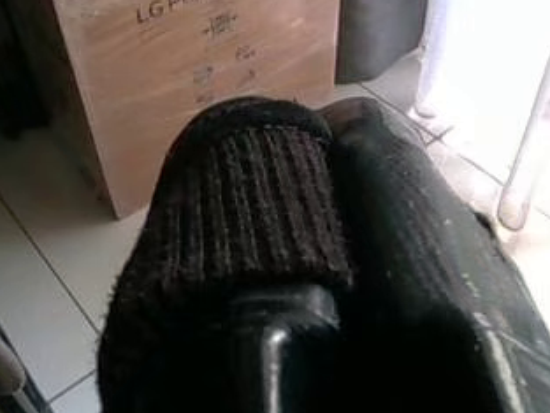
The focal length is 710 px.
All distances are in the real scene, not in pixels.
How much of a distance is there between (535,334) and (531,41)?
0.93 meters

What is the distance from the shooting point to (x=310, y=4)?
952mm

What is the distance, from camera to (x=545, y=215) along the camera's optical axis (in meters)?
0.97

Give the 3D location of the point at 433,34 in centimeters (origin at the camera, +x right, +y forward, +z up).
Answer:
(22.4, 102.4, 24.7)

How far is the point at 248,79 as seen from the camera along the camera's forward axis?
37.88 inches

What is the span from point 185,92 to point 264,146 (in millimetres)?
844

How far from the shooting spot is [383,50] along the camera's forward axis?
1.11 m

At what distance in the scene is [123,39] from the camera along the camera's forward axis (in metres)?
0.79

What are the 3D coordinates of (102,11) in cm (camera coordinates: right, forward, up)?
(-18.6, 74.7, 21.0)

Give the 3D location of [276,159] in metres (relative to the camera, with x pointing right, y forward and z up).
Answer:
(0.000, 0.074, 0.005)

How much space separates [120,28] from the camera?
77.2 cm

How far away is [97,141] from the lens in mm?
862

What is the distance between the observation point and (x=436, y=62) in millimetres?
1048

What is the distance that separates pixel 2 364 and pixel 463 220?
0.12 m

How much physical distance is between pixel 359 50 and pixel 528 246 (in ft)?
1.25

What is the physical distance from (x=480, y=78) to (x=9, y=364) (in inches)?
37.81

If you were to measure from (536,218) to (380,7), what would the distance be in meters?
0.37

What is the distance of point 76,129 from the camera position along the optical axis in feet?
2.97
